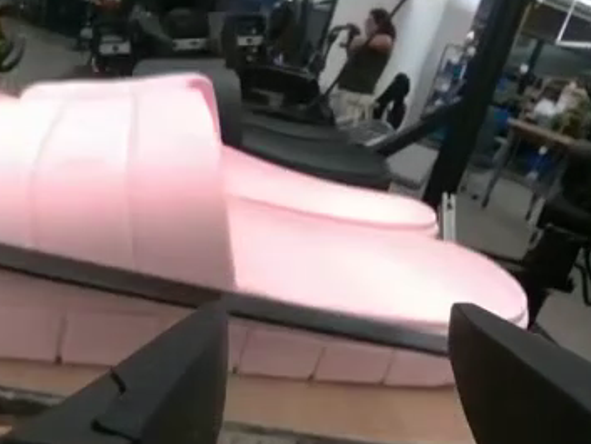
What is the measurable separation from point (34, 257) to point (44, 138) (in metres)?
0.043

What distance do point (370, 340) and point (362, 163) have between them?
25.9 cm

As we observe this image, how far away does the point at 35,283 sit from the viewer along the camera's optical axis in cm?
13.7

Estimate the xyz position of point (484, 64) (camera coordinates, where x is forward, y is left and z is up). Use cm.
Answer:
(75.2, -26.2, 21.7)

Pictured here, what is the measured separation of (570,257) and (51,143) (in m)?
0.898

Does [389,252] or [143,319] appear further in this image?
[389,252]

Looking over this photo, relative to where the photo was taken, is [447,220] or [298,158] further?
[447,220]

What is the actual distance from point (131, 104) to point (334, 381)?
0.115 meters

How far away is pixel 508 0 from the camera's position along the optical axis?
74.4cm

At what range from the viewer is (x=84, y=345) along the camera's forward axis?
0.478 feet

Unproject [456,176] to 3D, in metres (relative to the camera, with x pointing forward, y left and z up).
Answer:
(0.808, -0.240, 0.067)

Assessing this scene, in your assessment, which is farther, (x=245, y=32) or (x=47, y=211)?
(x=245, y=32)

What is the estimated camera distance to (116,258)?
14.5cm

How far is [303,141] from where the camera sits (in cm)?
42.3

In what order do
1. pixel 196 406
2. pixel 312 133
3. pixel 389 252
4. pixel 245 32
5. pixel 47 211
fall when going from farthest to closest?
pixel 245 32 → pixel 312 133 → pixel 389 252 → pixel 47 211 → pixel 196 406

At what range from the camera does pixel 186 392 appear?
75 mm

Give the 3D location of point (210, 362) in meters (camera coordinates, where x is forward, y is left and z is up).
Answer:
(0.087, 0.014, -0.023)

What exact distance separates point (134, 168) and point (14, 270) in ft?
0.134

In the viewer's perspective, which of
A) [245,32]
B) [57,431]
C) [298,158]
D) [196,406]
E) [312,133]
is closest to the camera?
[57,431]

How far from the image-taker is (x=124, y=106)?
0.186m

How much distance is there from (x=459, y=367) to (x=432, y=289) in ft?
0.354

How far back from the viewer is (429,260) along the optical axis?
23.5 centimetres

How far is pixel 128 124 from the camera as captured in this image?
173 millimetres
